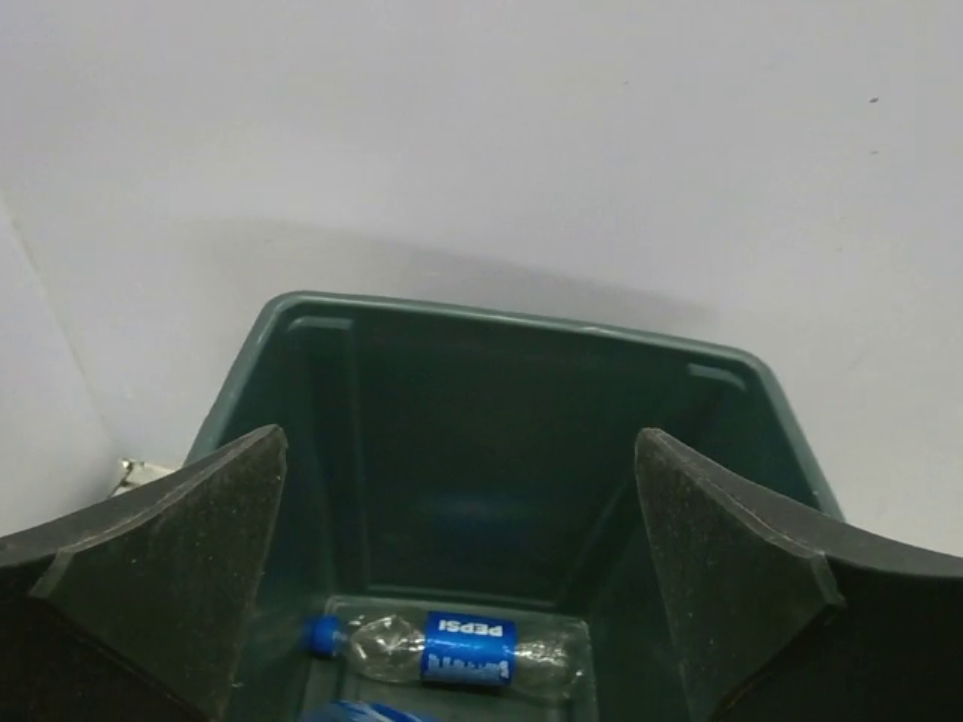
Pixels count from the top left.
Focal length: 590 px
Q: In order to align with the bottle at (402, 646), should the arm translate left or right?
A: left
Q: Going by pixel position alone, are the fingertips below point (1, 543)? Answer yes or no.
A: no
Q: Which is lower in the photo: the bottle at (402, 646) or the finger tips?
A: the bottle at (402, 646)
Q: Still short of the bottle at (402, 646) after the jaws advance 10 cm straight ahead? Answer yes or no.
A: no
